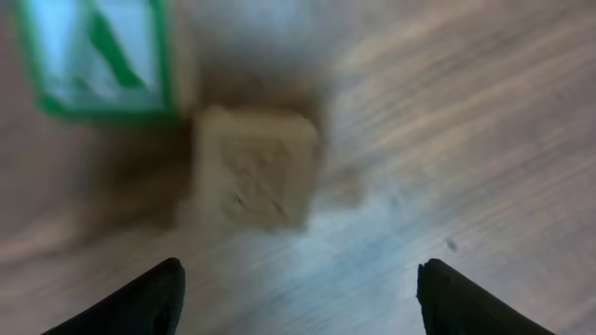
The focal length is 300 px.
Query: Suppose the picture is rotated 270 degrees clockwise. Is the green-and-white block at <98, 56> then in the bottom or top half?
Result: bottom
Query: From the camera's view, which side of the gripper, left or right, is opposite the side the green-and-white block at <98, 56> is on?
Result: right
